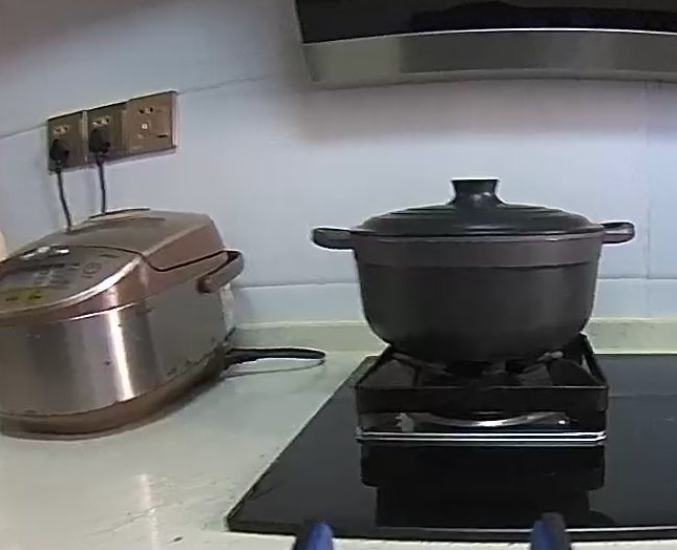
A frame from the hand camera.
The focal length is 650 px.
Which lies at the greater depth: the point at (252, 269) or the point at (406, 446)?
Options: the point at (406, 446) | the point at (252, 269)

the point at (252, 269)

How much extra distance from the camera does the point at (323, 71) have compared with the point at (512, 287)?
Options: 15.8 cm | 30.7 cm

30.7 cm

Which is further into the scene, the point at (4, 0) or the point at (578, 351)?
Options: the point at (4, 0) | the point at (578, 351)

the point at (4, 0)

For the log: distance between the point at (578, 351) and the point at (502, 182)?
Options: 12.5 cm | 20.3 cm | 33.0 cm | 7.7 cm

33.0 cm

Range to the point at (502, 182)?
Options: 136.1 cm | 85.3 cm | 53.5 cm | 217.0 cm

85.3 cm

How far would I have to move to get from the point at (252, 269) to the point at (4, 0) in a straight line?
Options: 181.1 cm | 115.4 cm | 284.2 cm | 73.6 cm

73.6 cm

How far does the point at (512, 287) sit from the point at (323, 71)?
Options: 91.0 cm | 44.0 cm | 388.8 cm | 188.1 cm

44.0 cm

